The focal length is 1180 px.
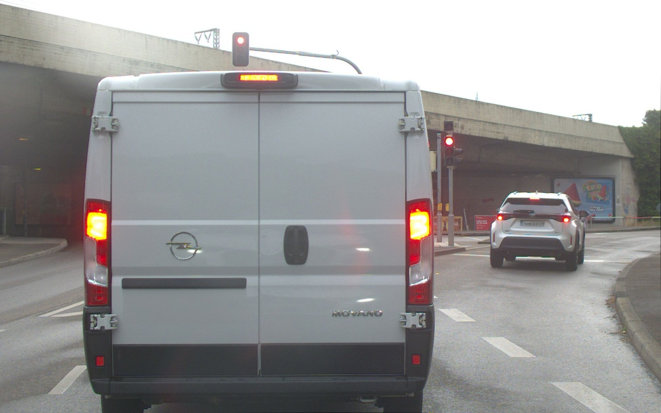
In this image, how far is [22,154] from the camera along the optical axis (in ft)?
204

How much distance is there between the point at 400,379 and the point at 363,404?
1.36 feet

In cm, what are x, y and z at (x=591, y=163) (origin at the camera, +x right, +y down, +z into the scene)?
(1605, -235, 7194)

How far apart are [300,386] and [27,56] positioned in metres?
31.9

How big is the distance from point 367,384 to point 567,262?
20468 mm

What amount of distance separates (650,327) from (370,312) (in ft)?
22.7

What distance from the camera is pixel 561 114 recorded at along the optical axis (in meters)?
64.0

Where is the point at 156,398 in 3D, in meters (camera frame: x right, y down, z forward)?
(-0.96, 1.08, 6.58)

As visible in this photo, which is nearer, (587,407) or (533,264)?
(587,407)

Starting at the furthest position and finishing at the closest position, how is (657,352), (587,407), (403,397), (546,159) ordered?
(546,159)
(657,352)
(587,407)
(403,397)

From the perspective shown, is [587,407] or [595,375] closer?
[587,407]

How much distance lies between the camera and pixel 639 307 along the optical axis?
1490 cm

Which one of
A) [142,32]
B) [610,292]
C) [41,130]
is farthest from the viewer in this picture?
[41,130]

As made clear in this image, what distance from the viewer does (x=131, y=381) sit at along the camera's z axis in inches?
260

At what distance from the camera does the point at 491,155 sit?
6326 centimetres

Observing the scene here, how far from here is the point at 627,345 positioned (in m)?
12.1

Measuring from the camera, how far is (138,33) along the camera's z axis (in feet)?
132

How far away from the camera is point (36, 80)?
39.7m

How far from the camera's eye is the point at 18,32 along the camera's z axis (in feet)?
119

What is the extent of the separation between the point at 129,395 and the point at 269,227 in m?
1.22

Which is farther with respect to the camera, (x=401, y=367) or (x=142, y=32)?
(x=142, y=32)

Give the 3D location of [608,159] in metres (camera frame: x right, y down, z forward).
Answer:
(17.07, -2.59, 71.84)

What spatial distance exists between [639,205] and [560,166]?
21.1ft
